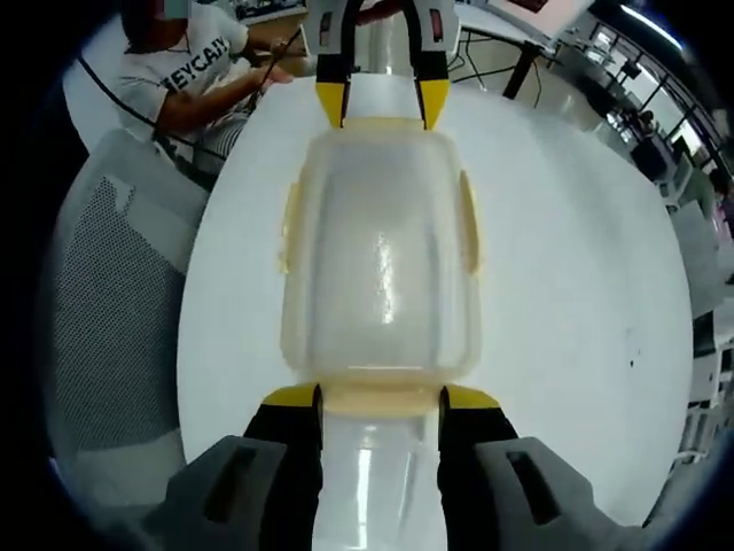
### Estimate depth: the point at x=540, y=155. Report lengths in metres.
Close to 0.285 metres.

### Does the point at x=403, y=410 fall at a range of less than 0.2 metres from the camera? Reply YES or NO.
YES.

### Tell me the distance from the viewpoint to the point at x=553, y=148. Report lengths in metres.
Estimated at 0.297 metres.

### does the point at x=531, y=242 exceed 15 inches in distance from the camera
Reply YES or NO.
NO.

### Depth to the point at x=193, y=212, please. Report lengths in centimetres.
Estimated at 22.5 centimetres.

